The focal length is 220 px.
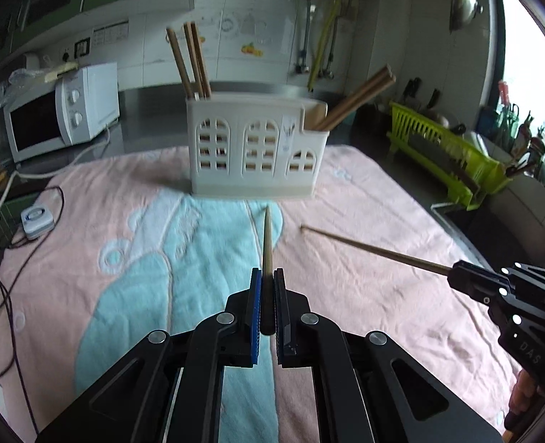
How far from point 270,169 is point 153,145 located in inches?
14.17

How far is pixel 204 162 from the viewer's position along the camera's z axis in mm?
281

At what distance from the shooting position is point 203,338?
67 millimetres

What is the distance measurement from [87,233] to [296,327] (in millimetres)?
296

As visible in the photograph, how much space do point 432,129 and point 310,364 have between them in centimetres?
73.4

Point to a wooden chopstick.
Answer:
(267, 238)

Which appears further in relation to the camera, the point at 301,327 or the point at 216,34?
the point at 216,34

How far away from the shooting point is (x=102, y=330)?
141 mm

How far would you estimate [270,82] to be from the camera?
880 mm

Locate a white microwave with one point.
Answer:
[59,112]

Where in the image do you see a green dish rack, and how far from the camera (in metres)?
(446, 151), 0.476 metres

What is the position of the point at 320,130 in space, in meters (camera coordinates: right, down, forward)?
(0.065, -0.124, 0.280)

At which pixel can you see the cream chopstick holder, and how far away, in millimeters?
(256,151), 279 millimeters

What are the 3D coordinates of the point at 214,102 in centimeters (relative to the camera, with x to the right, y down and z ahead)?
(-6.8, -14.0, 22.7)

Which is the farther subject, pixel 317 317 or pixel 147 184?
pixel 147 184

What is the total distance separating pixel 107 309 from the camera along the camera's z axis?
0.517 ft

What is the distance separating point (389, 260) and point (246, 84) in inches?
36.31

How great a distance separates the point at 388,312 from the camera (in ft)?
0.658

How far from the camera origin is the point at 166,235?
24.8cm

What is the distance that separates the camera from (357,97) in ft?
0.755

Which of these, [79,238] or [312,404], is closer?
[312,404]
